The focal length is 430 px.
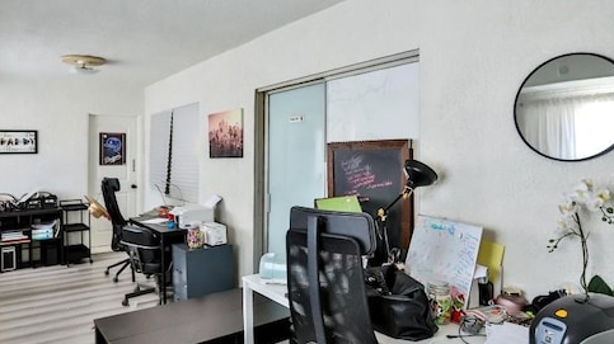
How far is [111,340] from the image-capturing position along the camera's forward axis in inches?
94.8

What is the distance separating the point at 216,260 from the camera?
12.8ft

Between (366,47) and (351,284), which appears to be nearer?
(351,284)

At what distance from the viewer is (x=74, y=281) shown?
184 inches

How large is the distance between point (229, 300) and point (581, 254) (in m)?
2.29

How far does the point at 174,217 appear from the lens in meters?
4.21

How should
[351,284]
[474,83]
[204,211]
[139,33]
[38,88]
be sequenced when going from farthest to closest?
[38,88] → [204,211] → [139,33] → [474,83] → [351,284]

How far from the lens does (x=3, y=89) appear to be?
524 cm

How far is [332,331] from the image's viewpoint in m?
1.66

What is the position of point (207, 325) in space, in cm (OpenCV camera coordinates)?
(-64, 98, 270)

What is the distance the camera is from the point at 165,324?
2.69 meters

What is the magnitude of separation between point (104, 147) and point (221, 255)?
3.26 meters

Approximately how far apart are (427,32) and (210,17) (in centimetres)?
158

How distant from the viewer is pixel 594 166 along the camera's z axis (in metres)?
1.81

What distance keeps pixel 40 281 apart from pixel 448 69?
477cm

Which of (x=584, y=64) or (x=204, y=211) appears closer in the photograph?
(x=584, y=64)

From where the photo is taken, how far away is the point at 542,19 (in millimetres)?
1929

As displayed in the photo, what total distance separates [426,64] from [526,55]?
517 mm

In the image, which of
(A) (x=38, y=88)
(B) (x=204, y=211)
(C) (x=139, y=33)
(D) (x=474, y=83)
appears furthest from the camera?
(A) (x=38, y=88)

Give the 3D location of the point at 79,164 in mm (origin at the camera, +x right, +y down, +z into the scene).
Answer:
(-3208, -107, 5770)

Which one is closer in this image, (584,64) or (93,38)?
(584,64)

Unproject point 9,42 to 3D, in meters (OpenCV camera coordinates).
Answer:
(-2.67, -1.16, 3.61)

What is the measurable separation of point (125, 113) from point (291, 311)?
17.3ft
